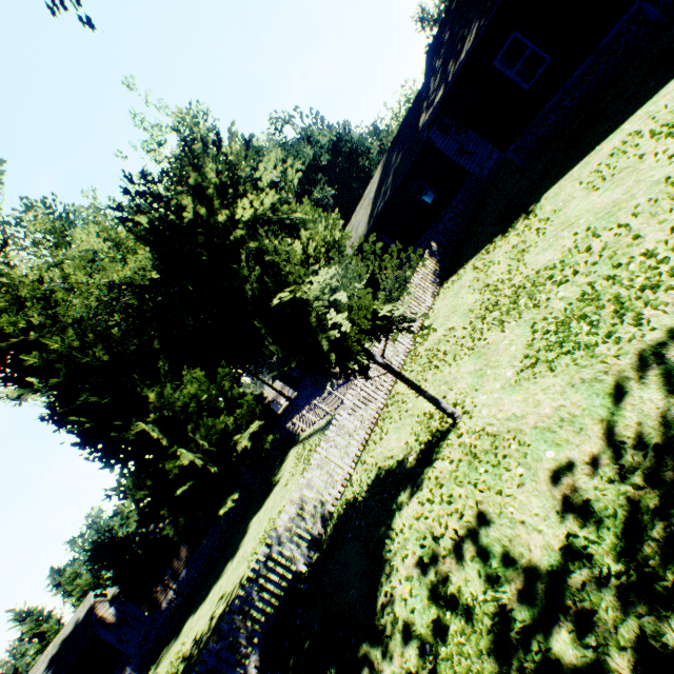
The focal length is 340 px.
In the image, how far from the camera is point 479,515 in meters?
4.82

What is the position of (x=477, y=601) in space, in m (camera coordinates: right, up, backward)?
(1.70, -3.21, -4.09)

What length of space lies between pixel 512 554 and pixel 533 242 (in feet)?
24.1

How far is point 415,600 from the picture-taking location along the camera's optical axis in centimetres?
493

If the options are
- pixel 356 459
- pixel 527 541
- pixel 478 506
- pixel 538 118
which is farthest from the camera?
pixel 538 118

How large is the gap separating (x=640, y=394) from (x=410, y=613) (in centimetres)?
409

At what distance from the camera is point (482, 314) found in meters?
8.70

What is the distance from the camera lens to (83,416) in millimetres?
19828

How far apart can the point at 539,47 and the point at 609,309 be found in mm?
11765

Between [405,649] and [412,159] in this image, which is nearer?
[405,649]

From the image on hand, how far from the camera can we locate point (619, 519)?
331cm

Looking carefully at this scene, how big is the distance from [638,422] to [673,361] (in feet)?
2.42

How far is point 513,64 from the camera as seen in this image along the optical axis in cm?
1831

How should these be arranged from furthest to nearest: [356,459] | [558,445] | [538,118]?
[538,118], [356,459], [558,445]

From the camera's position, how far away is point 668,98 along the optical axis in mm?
7004

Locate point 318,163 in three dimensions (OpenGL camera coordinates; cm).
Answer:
(-200, 1876, -3650)

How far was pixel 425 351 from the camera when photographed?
1093cm

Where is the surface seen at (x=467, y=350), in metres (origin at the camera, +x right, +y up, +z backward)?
(3.17, -0.32, -8.21)

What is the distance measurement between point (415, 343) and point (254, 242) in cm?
864

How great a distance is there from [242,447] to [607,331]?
21.2 meters

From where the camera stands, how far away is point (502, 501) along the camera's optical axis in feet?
15.4

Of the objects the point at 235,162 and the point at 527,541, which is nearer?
the point at 527,541

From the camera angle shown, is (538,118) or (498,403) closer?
(498,403)
